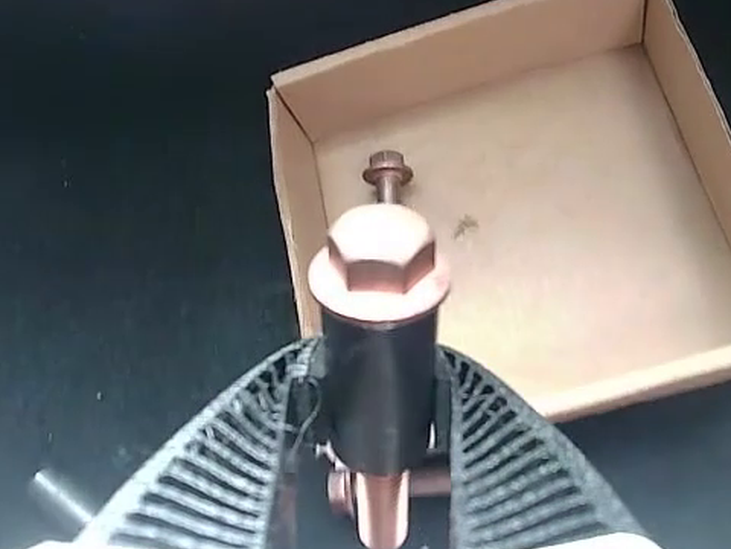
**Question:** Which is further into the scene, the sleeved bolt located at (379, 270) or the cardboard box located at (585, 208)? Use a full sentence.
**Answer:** Between the sleeved bolt located at (379, 270) and the cardboard box located at (585, 208), the object deeper in the scene is the cardboard box.

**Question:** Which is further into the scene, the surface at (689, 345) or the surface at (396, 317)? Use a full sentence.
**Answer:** Between the surface at (689, 345) and the surface at (396, 317), the object deeper in the scene is the surface at (689, 345).

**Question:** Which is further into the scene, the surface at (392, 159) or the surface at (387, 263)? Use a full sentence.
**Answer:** Between the surface at (392, 159) and the surface at (387, 263), the object deeper in the scene is the surface at (392, 159).

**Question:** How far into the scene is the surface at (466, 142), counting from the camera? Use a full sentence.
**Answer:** The depth of the surface at (466, 142) is 29 cm.

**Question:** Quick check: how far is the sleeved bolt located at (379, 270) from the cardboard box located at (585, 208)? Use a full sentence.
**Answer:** The direct distance between the sleeved bolt located at (379, 270) and the cardboard box located at (585, 208) works out to 18 cm.

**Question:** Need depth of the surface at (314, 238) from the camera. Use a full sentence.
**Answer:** The camera's distance to the surface at (314, 238) comes out to 27 cm.

